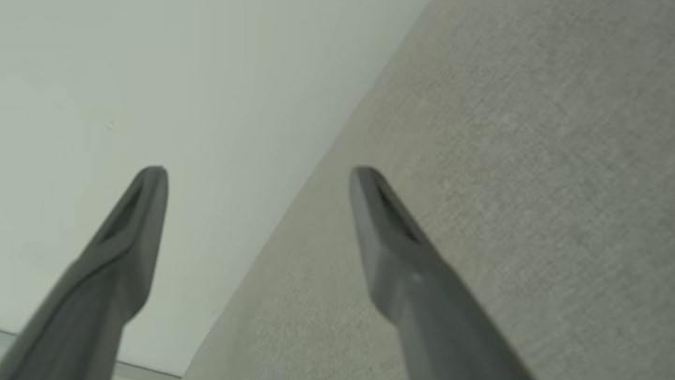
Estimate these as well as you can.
| which farther pixel [620, 74] or pixel [356, 74] | pixel [356, 74] |
| camera range to pixel [338, 155] | 44.8 cm |
| distance camera to pixel [627, 16] | 21.3 cm |
| pixel [527, 149] vs pixel [403, 301] farther | pixel [527, 149] |
| distance between pixel [338, 155] and pixel [527, 149] | 23.1 cm |
| pixel [473, 256] / pixel [403, 301] distance | 17.1 cm |
